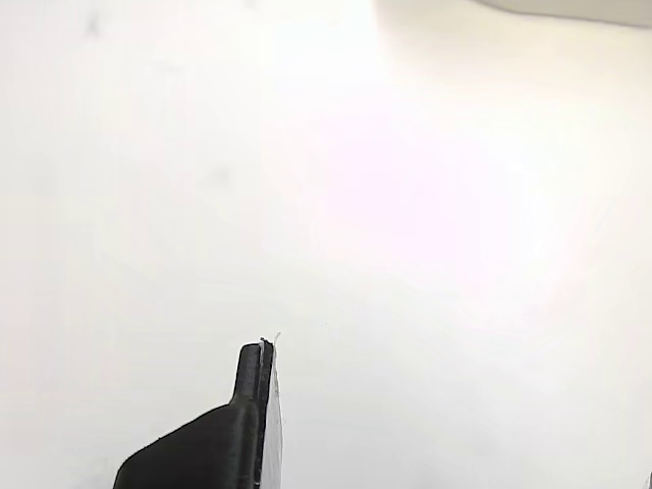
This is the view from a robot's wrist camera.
**Question:** How far away does the surface at [349, 459] sit from the point where this was shot (centimetres)?
**Answer:** about 26 cm

**Question:** Identify whichever of the surface at [439, 318] and the surface at [23, 104] lies farther from the camera.
**Answer:** the surface at [23, 104]

**Question:** the surface at [1, 276] further than 20 cm from cam
**Answer:** yes

**Question:** What's the depth to the surface at [518, 271] (centimetres)?
**Answer:** about 29 cm

**Question:** how far between the surface at [485, 266] and the surface at [561, 195]
(in centimetres)
**Answer:** about 5 cm

**Question:** Judge whether the surface at [561, 195] lies more than 40 cm away from the camera.
**Answer:** no

**Question:** What's the depth of the surface at [485, 266] in this frame (centimetres)?
**Answer:** about 29 cm

**Question:** How far is the surface at [23, 104] from the surface at [439, 318] (centimetres)?
**Answer:** about 24 cm

